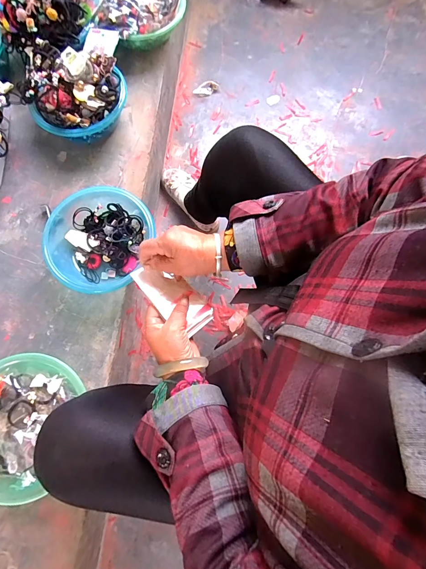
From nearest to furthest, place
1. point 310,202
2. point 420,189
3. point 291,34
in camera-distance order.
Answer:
point 420,189 → point 310,202 → point 291,34

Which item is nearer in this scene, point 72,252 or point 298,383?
point 298,383

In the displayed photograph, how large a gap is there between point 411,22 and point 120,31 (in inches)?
43.57

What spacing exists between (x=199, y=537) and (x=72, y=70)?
2.753 feet

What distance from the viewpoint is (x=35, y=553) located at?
523 millimetres

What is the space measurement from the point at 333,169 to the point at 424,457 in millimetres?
970

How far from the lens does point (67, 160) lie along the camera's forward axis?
0.70 m

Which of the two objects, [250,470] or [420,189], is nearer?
[250,470]

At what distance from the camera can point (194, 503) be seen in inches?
11.67

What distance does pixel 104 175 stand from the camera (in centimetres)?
69.7

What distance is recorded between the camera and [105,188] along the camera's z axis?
0.60 m

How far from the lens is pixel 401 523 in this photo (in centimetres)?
14.8

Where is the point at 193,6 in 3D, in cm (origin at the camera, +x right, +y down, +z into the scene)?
(-7.6, -105.2, 107.8)

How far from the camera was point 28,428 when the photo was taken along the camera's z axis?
0.51 metres

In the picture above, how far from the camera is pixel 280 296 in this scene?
340 mm

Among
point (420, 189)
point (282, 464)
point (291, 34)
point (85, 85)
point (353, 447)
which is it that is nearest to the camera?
point (353, 447)

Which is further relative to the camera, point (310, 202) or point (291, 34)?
point (291, 34)

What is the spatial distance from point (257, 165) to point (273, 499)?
392 millimetres

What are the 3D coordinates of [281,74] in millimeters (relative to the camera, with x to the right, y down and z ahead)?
(236, -741, 1037)

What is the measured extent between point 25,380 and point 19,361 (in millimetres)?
42

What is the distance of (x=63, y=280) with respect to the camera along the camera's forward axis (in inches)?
22.15

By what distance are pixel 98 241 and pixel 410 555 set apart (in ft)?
2.09

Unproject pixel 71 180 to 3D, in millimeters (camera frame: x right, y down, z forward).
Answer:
(-349, -255, 690)
